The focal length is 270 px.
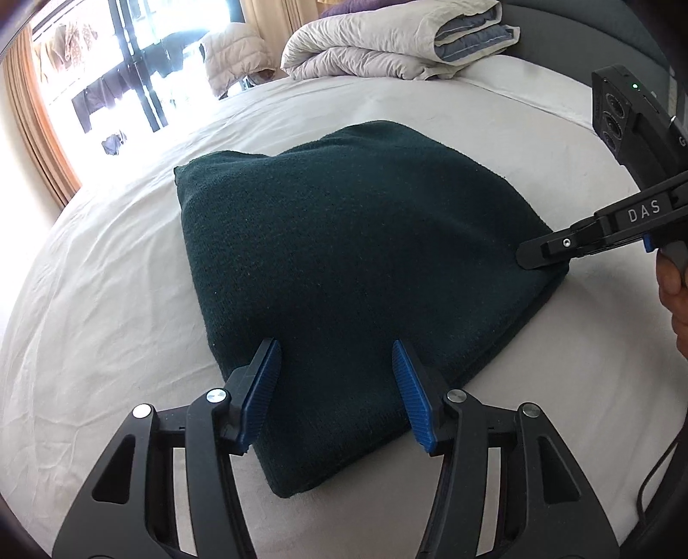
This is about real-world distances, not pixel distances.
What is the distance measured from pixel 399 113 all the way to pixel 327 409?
0.43 meters

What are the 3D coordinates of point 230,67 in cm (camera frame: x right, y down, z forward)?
(-74.7, -147.3, 133.7)

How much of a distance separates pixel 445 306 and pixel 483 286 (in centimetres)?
2.8

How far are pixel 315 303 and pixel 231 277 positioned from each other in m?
0.04

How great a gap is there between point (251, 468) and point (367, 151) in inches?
8.34

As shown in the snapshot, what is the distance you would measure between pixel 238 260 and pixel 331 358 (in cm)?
6.5

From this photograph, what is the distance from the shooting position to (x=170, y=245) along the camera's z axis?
212 mm

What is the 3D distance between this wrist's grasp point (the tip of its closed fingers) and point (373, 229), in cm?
6.3

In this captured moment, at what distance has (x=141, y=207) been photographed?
29.5 cm

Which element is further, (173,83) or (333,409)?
(173,83)

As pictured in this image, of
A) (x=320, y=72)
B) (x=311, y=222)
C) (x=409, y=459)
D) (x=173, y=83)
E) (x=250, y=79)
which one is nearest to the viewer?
(x=409, y=459)

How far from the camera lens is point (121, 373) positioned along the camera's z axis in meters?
0.13

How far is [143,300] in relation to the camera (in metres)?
0.17

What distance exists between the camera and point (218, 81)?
4.473ft

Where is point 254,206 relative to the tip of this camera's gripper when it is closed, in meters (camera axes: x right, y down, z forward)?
(-0.046, -0.075, 0.013)

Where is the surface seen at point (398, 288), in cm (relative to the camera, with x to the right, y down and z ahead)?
(2.9, 0.5, 12.4)

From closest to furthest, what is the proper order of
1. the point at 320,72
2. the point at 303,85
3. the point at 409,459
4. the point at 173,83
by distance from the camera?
the point at 409,459 → the point at 303,85 → the point at 320,72 → the point at 173,83

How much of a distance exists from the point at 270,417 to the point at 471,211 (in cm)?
15.9

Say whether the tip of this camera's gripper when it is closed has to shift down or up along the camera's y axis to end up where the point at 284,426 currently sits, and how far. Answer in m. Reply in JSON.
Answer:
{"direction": "down", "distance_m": 0.022}

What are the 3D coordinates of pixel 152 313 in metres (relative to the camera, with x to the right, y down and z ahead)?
(-0.134, 0.026, 0.161)

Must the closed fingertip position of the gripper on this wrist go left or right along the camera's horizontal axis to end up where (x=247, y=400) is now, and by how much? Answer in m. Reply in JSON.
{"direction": "left", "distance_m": 0.025}

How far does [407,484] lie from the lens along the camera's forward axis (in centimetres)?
8.0

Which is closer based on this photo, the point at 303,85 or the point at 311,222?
the point at 311,222

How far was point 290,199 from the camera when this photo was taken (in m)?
0.14

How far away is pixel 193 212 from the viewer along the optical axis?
15.0cm

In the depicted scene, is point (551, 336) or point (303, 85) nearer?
point (551, 336)

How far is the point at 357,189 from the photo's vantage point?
0.487ft
